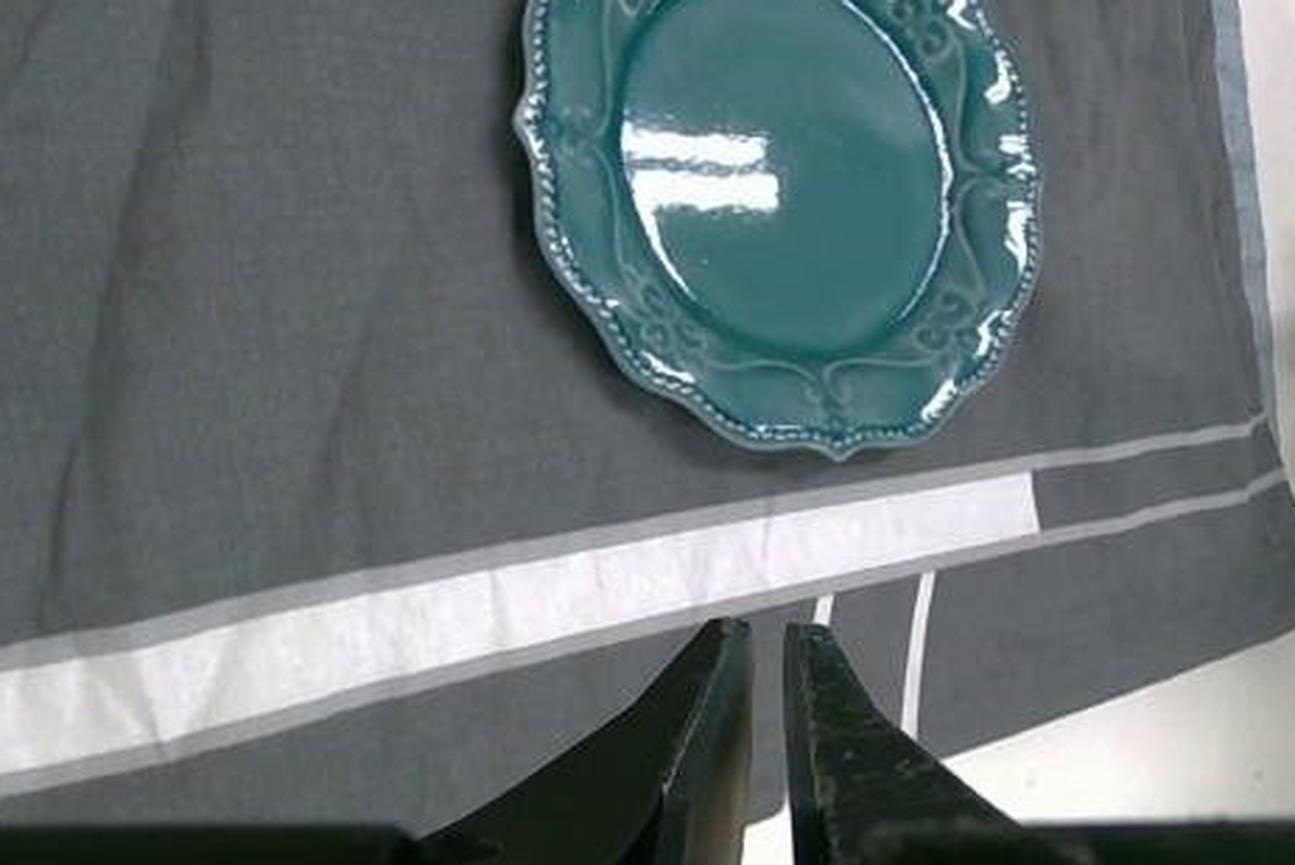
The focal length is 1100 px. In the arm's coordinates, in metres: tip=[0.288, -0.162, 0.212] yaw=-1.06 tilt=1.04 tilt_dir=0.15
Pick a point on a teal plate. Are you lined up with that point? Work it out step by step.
Teal plate: at (776, 107)
Going straight down, the gripper lands at: (433, 609)
Error right in the picture ≈ 0.111 m
Error up in the picture ≈ 0.171 m
Picture right, in the arm's axes = (cos(yaw), sin(yaw)) = (cos(-1.06), sin(-1.06)) = (0.489, -0.872)
Picture up, in the arm's axes = (-sin(yaw), cos(yaw)) = (0.872, 0.489)
Move = error right × picture right + error up × picture up = 0.111 × (0.489, -0.872) + 0.171 × (0.872, 0.489) = (0.203, -0.013) m
Target = tip + move = (0.288, -0.162) + (0.203, -0.013) = (0.491, -0.175) m
Length of the move = √(0.203² + (-0.013)²) = 0.203 m
Lined up (within 0.02 m)? 0.203 ≥ 0.02, so no
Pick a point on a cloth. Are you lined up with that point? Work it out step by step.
Cloth: at (303, 522)
Going straight down, the gripper lands at: (433, 609)
Error right in the picture ≈ -0.036 m
Error up in the picture ≈ 0.025 m
Picture right, in the arm's axes = (cos(yaw), sin(yaw)) = (cos(-1.06), sin(-1.06)) = (0.489, -0.872)
Picture up, in the arm's axes = (-sin(yaw), cos(yaw)) = (0.872, 0.489)
Move = error right × picture right + error up × picture up = -0.036 × (0.489, -0.872) + 0.025 × (0.872, 0.489) = (0.004, 0.044) m
Target = tip + move = (0.288, -0.162) + (0.004, 0.044) = (0.292, -0.118) m
Length of the move = √(0.004² + 0.044²) = 0.044 m
Lined up (within 0.02 m)? 0.044 ≥ 0.02, so no
